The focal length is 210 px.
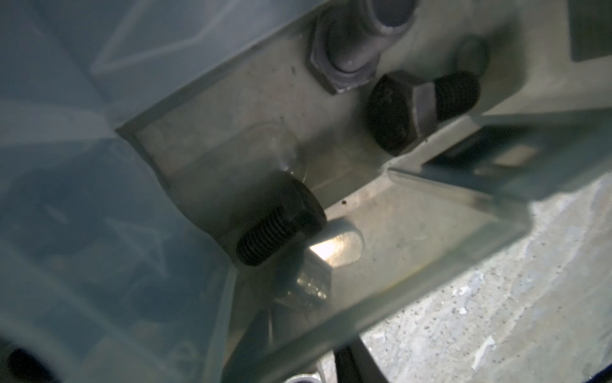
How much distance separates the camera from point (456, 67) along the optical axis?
8.1 cm

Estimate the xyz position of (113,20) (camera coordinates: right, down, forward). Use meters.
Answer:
(-0.055, -0.048, 0.063)

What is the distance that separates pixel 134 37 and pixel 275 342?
0.295 feet

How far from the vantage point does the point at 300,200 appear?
67mm

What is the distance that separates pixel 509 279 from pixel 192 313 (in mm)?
153

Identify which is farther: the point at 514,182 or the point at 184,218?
the point at 184,218

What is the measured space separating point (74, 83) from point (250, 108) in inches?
1.87

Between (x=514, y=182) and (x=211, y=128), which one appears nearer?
(x=514, y=182)

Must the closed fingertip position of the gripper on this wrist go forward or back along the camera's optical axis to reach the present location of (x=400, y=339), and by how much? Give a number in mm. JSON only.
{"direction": "forward", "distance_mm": 20}

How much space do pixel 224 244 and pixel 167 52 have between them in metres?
0.06

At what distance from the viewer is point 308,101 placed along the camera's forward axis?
0.08m

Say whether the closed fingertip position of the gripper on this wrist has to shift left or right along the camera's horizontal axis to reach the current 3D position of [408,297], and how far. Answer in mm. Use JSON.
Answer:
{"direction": "right", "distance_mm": 23}

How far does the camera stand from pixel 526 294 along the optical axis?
12.0 centimetres

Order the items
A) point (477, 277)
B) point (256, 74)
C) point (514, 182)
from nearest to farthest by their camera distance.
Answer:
1. point (514, 182)
2. point (256, 74)
3. point (477, 277)

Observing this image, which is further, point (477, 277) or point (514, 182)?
point (477, 277)

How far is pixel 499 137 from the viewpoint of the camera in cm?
6.3

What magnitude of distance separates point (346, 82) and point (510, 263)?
0.12 metres

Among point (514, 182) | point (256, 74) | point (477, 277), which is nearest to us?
point (514, 182)

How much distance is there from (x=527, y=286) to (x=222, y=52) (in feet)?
0.60

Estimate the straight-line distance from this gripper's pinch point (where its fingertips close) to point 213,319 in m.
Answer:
0.05

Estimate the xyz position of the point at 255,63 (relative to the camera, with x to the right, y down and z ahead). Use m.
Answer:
(-0.015, -0.041, 0.071)

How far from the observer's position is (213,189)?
78 millimetres

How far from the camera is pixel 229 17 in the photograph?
67 millimetres

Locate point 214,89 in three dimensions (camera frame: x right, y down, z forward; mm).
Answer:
(-29, -33, 71)

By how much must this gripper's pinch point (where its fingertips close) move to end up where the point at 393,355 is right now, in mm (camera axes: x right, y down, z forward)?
(50, 29, 22)

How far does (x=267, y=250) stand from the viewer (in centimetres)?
7.5

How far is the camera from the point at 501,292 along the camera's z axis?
117 mm
